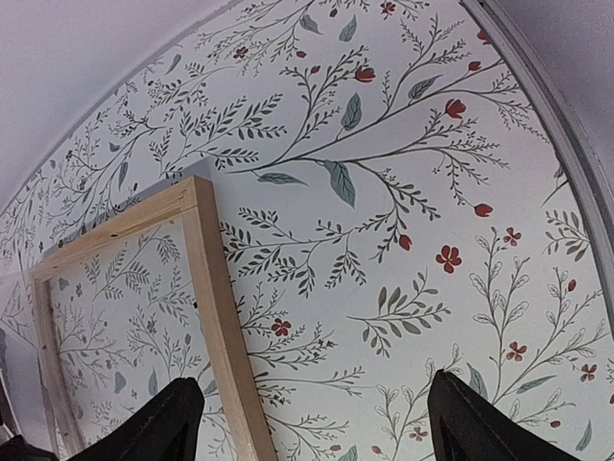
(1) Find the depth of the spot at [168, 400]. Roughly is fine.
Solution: 3 in
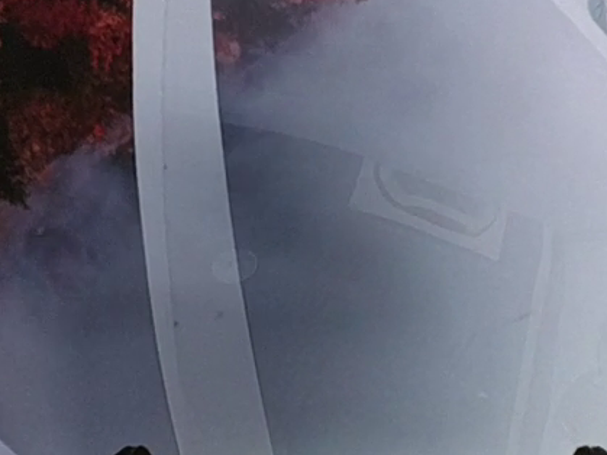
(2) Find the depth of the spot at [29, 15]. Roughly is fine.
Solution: 5 in
